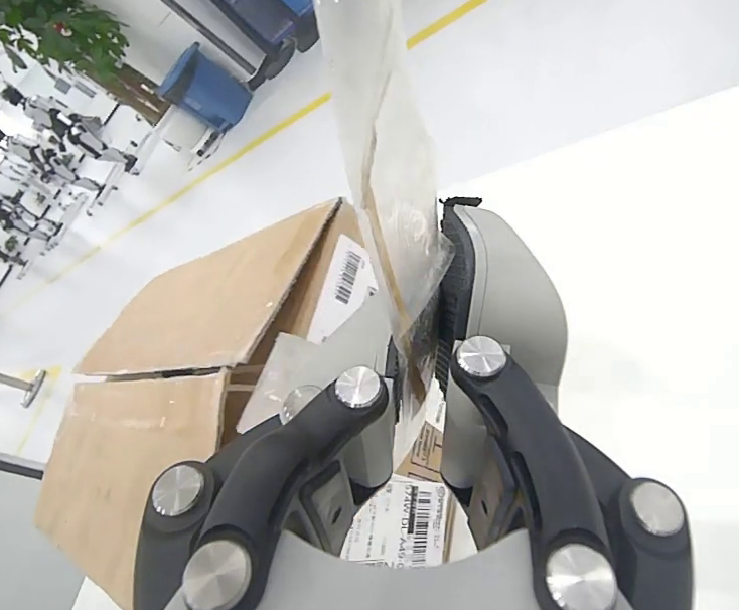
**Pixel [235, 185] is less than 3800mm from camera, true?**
Yes.

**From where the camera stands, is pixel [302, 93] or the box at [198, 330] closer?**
The box at [198, 330] is closest.

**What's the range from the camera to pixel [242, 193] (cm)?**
Roughly 282.8cm.

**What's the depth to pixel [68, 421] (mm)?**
It's 465mm away.

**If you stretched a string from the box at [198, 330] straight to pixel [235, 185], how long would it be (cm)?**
Somewhere around 279.5cm.

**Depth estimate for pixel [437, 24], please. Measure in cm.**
Depth: 208.2cm.

